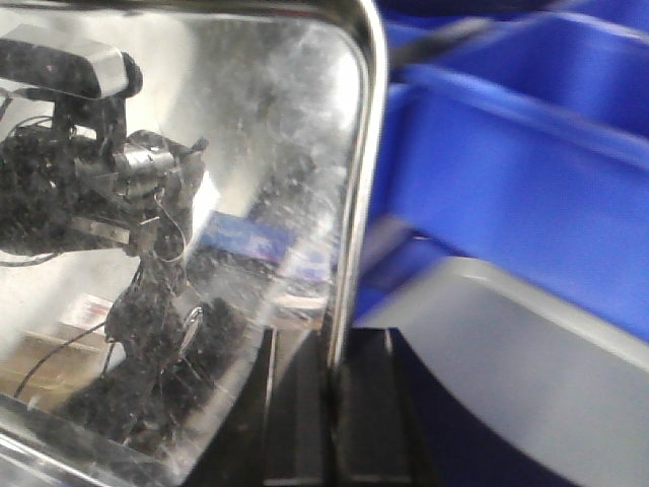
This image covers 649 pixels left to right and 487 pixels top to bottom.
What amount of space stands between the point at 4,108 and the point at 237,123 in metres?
0.091

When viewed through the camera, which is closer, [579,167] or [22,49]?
[22,49]

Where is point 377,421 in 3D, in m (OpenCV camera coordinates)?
(0.009, 0.031, 0.081)

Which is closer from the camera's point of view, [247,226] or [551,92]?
[247,226]

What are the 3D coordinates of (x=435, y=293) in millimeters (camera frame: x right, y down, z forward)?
(104, 62, 464)

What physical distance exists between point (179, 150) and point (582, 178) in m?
0.352

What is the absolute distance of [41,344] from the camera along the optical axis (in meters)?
0.178

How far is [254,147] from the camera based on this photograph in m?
0.142

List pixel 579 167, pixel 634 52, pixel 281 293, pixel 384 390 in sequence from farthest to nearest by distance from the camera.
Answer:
pixel 634 52, pixel 579 167, pixel 281 293, pixel 384 390

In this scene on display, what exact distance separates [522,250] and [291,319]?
1.222 feet

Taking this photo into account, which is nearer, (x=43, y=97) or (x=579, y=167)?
(x=43, y=97)

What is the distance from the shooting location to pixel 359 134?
12.0 centimetres

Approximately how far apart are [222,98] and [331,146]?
42mm

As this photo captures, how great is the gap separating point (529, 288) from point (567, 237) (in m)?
0.068

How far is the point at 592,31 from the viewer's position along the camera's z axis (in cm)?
64.6

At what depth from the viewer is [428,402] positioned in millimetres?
86

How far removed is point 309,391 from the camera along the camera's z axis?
0.090 metres

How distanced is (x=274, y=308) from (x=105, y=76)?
9.0 centimetres

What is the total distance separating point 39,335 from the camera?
0.587 feet

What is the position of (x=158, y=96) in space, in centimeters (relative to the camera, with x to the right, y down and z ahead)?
(-5.0, -4.0, 15.3)

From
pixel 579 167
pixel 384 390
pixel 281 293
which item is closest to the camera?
pixel 384 390

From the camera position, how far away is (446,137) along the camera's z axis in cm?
47.1

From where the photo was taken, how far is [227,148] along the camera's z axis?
5.76 inches
